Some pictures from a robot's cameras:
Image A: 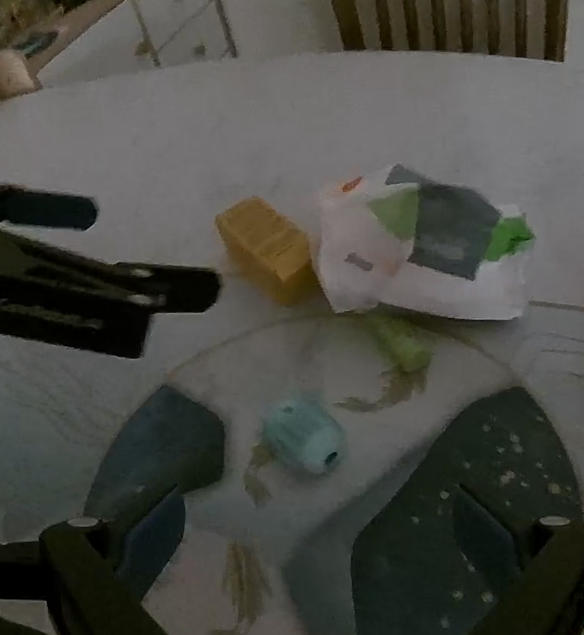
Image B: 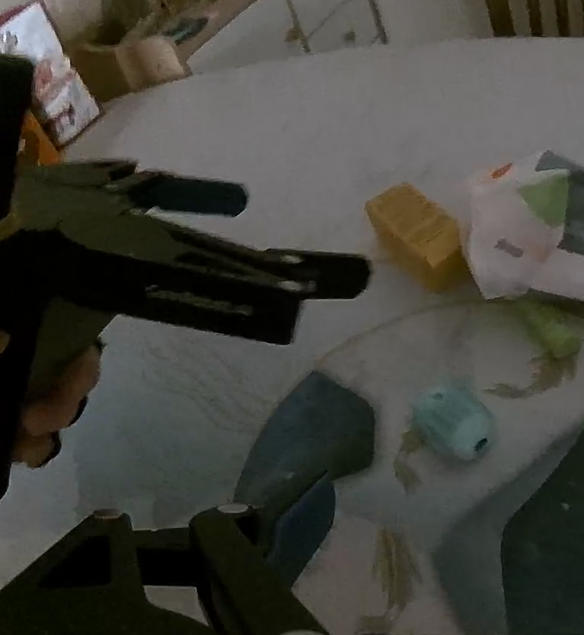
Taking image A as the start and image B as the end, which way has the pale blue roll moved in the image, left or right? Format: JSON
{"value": "right"}
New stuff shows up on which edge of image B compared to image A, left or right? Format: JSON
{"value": "left"}
